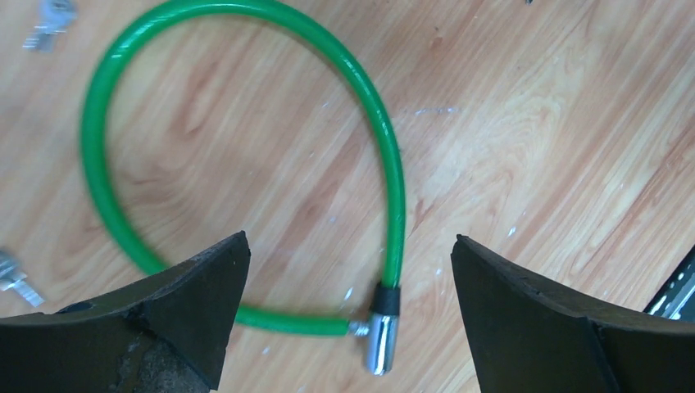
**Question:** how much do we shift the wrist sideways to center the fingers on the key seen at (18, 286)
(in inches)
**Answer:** 8 to the left

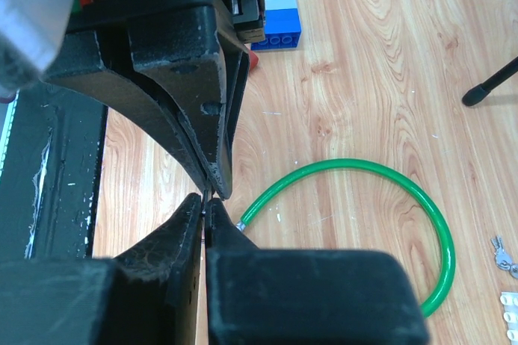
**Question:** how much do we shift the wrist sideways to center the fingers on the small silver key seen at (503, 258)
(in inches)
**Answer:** 12 to the right

